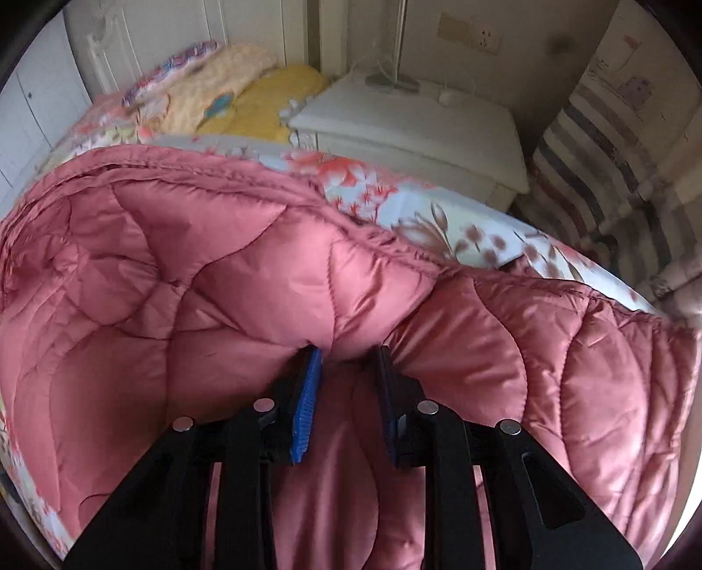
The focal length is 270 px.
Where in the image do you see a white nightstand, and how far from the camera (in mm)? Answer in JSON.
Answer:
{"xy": [420, 118], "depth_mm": 536}

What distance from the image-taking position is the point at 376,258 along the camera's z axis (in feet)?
0.445

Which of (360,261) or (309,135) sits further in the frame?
(309,135)

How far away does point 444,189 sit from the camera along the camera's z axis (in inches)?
8.67

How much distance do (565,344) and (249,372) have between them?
154 mm

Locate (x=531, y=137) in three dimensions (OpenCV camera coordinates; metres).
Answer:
(0.595, -0.503, 0.637)

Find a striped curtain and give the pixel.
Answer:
(605, 145)

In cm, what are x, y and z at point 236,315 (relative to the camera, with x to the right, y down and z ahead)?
(-5.1, 1.1, 11.3)

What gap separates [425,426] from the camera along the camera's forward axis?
0.070m

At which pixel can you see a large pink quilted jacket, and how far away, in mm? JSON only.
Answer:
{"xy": [228, 280], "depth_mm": 115}

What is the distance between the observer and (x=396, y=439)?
0.222ft

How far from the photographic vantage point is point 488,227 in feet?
0.671

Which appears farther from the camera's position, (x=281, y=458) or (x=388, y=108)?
(x=388, y=108)

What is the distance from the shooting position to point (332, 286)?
123mm

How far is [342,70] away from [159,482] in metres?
0.971

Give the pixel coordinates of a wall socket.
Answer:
(469, 32)

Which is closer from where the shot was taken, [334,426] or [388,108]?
[334,426]

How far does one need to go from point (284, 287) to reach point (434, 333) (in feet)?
0.228

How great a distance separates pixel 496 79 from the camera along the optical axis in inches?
21.03

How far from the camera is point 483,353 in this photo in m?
0.107

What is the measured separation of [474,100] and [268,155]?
2.453 ft
